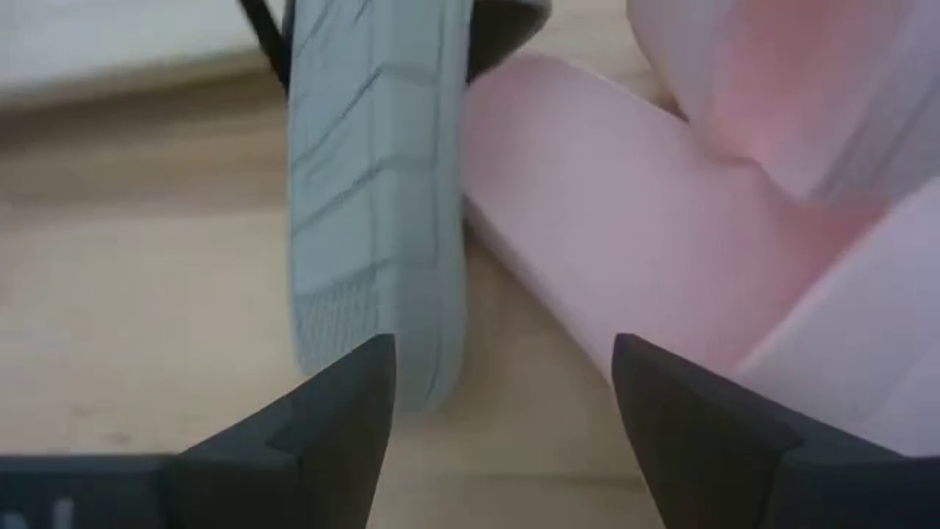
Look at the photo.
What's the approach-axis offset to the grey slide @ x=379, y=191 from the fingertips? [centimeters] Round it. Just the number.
3
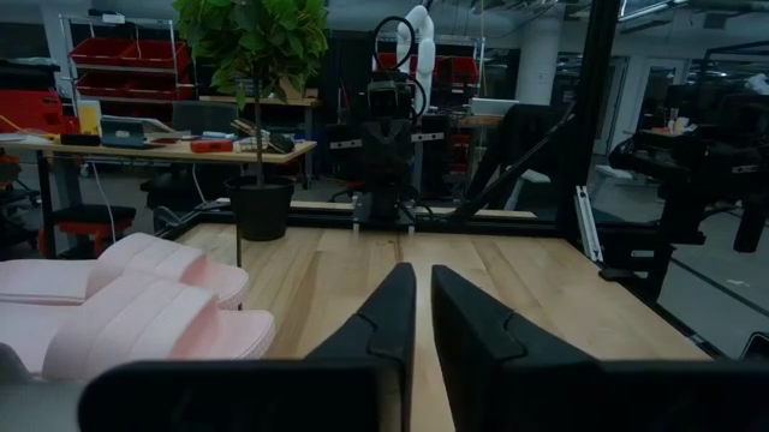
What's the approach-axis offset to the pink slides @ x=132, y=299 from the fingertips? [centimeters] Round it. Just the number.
15
